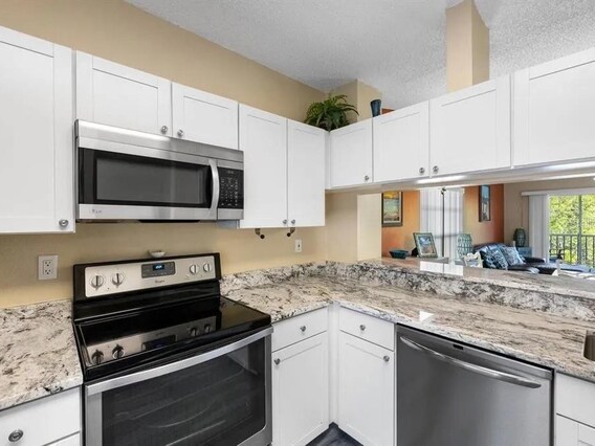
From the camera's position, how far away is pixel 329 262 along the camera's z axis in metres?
2.67

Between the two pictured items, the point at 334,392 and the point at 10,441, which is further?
the point at 334,392

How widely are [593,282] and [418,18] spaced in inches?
75.2

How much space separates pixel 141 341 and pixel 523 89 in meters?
2.11

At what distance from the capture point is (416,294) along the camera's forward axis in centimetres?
200

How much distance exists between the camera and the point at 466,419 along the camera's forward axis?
1300 millimetres

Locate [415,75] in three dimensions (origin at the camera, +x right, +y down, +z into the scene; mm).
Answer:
(1027, -1281, 2495)

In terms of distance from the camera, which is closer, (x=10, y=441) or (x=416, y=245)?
(x=10, y=441)

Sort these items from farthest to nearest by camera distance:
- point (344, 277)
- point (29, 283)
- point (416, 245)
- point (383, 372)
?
point (416, 245) → point (344, 277) → point (383, 372) → point (29, 283)

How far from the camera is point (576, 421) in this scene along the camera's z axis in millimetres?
1036

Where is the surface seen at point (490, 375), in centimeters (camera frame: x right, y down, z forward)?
(82, 65, 121)

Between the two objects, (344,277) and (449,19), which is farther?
(344,277)

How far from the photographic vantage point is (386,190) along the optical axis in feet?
7.37

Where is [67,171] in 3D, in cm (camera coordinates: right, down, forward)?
(-99, -22, 122)

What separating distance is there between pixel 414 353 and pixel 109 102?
1947mm

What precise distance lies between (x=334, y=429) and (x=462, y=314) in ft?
3.81

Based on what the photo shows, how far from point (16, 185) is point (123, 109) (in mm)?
544

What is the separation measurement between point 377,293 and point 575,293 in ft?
3.36

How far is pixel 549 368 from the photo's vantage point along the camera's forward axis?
1.09 metres

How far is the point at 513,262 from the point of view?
5518 mm

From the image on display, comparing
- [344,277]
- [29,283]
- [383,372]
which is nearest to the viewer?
[29,283]

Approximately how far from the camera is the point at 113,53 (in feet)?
5.27

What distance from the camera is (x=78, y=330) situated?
1289 mm
